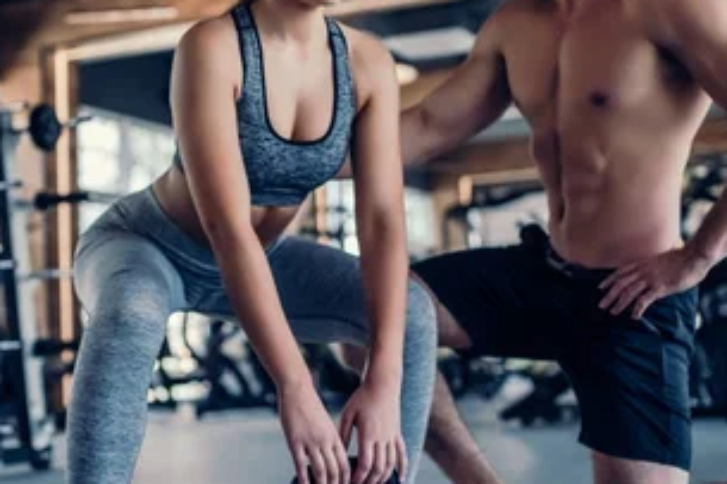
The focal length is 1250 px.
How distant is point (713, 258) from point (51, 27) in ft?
23.3

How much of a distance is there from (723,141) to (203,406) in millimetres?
7708

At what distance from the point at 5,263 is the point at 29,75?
4280mm

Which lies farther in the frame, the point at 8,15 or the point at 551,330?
the point at 8,15

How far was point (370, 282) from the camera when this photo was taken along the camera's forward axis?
5.67 feet

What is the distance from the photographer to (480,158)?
50.8 feet

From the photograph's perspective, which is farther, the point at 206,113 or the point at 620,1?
the point at 620,1

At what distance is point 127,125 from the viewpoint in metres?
10.5

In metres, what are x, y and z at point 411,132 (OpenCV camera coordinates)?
(0.08, -0.19, 2.18)

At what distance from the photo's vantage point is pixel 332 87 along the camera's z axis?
1.79 metres

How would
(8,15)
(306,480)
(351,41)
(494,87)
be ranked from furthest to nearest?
(8,15) > (494,87) > (351,41) > (306,480)

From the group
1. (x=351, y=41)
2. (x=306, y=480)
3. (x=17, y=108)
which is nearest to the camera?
(x=306, y=480)

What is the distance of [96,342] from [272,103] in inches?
16.2

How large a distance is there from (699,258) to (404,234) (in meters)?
0.53

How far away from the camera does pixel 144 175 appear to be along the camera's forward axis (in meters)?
10.7

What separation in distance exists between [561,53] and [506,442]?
3262 mm

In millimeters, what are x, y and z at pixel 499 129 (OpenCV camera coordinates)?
(1541, -1283, 14429)

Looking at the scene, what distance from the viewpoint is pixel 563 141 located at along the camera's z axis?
2.11 m

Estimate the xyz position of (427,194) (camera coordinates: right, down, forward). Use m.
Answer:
(0.83, -0.62, 16.40)

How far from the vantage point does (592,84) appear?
6.75 feet

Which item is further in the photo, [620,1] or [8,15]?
[8,15]

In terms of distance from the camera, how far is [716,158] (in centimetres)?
710

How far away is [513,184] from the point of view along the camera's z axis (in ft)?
40.9
